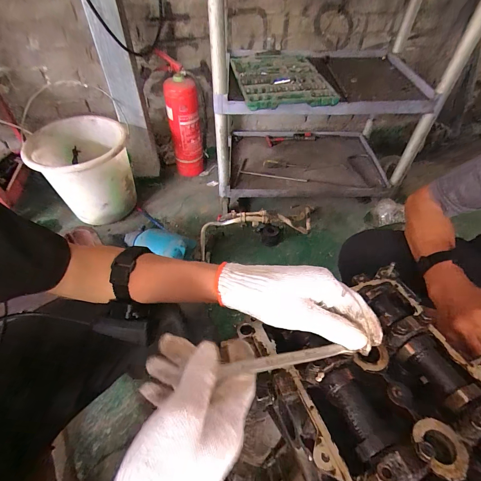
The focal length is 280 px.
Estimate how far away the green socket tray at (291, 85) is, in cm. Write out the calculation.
Edge pixels: (241, 93), (333, 88)
Physical size ≈ 28.9 cm
Size in pixels = √((333 − 241)² + (93 − 88)²) = 92 px
Distance = focal length × physical size ÷ size in pixels = 280 × 28.9 ÷ 92 = 88.0 cm
